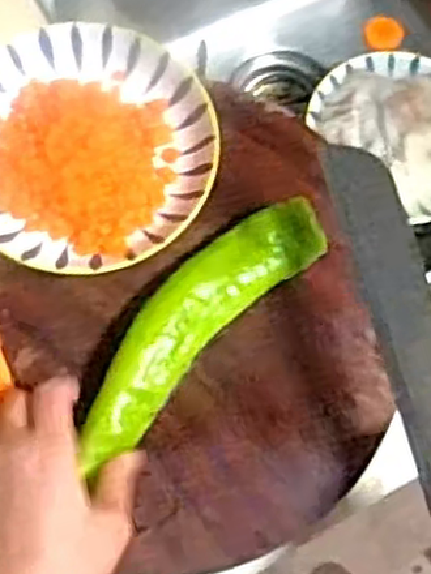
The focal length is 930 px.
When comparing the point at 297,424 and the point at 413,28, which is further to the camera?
the point at 413,28

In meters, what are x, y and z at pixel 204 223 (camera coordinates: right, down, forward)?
(-0.007, -0.042, 0.610)

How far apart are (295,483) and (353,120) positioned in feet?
1.31

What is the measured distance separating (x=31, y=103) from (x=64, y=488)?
0.26 m

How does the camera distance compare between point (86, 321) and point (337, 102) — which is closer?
point (86, 321)

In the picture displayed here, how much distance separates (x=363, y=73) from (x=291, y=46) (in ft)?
0.24

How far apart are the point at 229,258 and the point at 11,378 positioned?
15.1 cm

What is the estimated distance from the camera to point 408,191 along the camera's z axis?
0.87 meters

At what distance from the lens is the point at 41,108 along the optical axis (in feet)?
1.98

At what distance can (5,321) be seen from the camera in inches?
22.92

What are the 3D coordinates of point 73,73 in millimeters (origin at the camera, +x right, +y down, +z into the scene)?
(-97, -146, 622)

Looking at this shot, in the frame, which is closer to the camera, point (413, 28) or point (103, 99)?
point (103, 99)

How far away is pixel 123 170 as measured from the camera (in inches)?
23.18

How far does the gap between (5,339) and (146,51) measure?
0.21m

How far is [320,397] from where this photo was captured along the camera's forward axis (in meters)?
0.59

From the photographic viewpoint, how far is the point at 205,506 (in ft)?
1.87

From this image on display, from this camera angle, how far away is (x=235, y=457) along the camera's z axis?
1.908ft

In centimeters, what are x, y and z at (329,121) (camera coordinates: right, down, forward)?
(10.7, -15.4, 86.4)

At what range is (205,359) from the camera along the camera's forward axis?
1.940ft

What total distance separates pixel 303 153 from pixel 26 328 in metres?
0.21

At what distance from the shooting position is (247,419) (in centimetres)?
58.8
